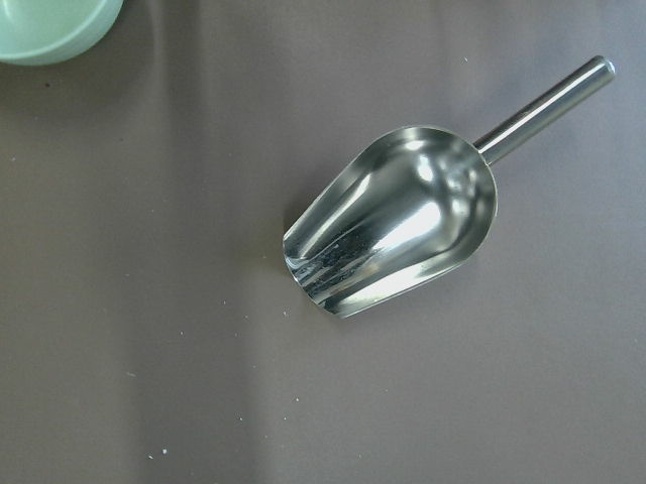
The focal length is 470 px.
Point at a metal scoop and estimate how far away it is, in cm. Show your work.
Position in the image: (393, 216)
Edges: (413, 127), (494, 217)
Size in pixels = √((494 − 413)² + (217 − 127)²) = 121 px
True size ≈ 7.7 cm
Distance from the camera = focal length × true size ÷ size in pixels = 470 × 7.7 ÷ 121 = 29.9 cm
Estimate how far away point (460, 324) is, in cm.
33.8
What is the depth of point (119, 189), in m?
0.332
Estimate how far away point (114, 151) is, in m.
0.332
